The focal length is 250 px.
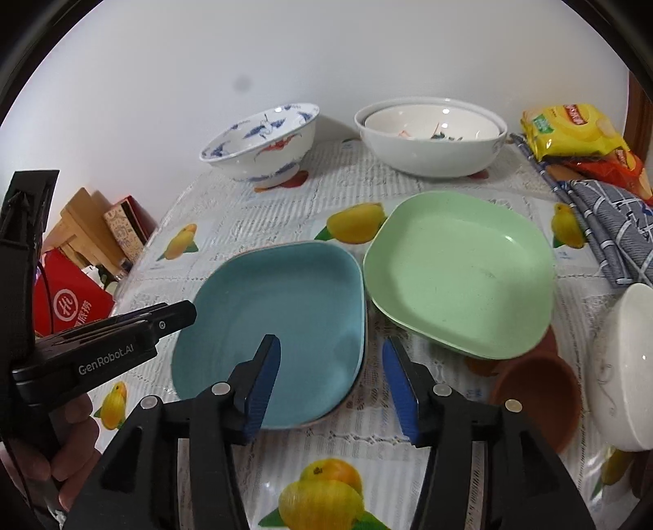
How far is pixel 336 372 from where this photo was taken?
0.516ft

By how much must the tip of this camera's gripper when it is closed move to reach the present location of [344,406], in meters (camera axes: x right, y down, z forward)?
(0.007, 0.048, 0.021)

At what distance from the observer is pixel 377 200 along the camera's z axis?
263 millimetres

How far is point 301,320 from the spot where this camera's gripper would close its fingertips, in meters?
0.064

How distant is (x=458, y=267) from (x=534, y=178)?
0.218 meters

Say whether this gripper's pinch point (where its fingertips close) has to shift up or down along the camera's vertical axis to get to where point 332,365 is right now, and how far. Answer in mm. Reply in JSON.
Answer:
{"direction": "down", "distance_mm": 22}

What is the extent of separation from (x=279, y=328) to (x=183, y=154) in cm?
48.6

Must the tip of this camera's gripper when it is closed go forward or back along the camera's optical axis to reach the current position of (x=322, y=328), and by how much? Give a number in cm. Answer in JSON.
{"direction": "forward", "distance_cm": 5.1}

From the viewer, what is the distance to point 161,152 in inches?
16.74

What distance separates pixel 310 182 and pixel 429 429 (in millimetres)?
312

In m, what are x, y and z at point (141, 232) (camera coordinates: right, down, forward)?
(-0.558, -0.133, 0.575)

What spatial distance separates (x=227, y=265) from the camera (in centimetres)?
21.0

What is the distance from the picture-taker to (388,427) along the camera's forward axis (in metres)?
0.136

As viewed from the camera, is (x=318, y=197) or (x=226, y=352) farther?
(x=318, y=197)

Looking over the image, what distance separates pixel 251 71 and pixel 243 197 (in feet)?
0.763

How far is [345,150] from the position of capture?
35.9 cm

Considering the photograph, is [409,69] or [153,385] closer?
[153,385]

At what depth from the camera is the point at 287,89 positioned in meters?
0.328

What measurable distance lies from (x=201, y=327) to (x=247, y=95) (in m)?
0.391

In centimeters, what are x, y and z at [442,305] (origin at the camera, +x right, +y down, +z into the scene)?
(8.3, 2.1, 17.6)

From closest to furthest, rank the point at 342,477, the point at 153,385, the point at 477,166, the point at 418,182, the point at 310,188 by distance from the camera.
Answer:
the point at 342,477
the point at 153,385
the point at 477,166
the point at 418,182
the point at 310,188

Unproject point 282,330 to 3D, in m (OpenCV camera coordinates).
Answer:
(-0.038, 0.040, 0.188)

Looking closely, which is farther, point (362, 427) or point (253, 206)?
point (253, 206)

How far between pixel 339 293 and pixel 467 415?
0.136 metres

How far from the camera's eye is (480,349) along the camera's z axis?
0.462 feet

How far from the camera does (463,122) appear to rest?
0.918 ft

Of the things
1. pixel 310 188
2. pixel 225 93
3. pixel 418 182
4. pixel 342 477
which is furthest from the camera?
pixel 225 93
